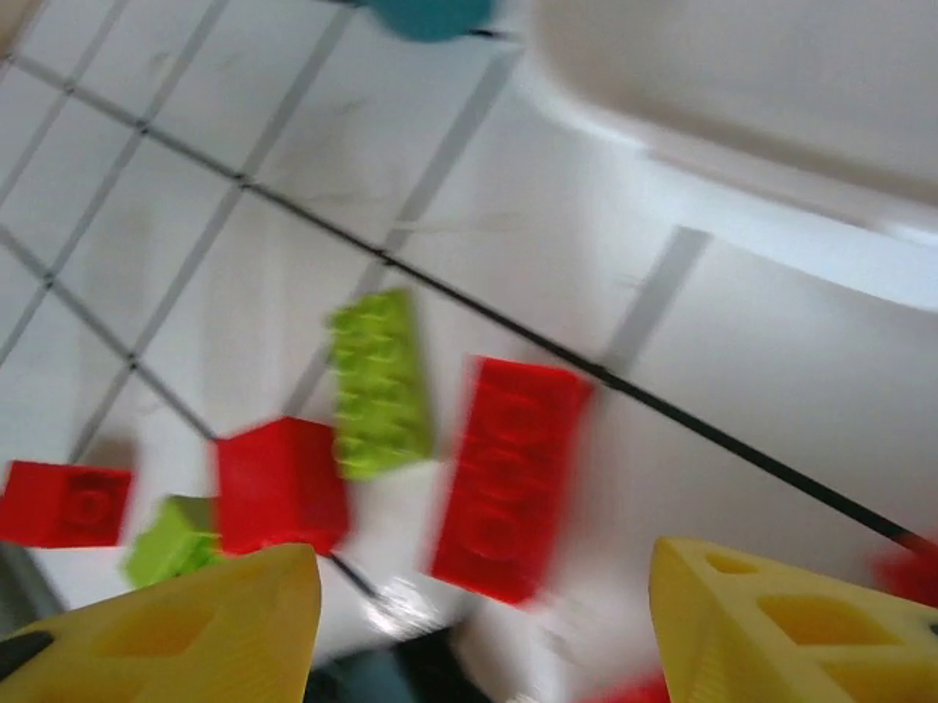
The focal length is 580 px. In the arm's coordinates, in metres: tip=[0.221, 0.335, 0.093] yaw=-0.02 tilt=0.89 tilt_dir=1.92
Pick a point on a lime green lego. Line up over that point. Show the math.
Lime green lego: at (386, 428)
Spot straight below the gripper: (597, 566)
Offset right in the image ≈ -0.063 m
Offset up in the image ≈ 0.045 m
Image right, in the arm's axes = (cos(yaw), sin(yaw)) = (cos(-0.02), sin(-0.02)) = (1.000, -0.020)
Image up, in the arm's axes = (-sin(yaw), cos(yaw)) = (0.020, 1.000)
Move = offset right × image right + offset up × image up = -0.063 × (1.000, -0.020) + 0.045 × (0.020, 1.000) = (-0.062, 0.046) m
Target = tip + move = (0.221, 0.335) + (-0.062, 0.046) = (0.159, 0.381) m
Distance to move = √((-0.062)² + 0.046²) = 0.077 m
Lined up to begin with (within 0.02 m)? 0.077 ≥ 0.02, so no
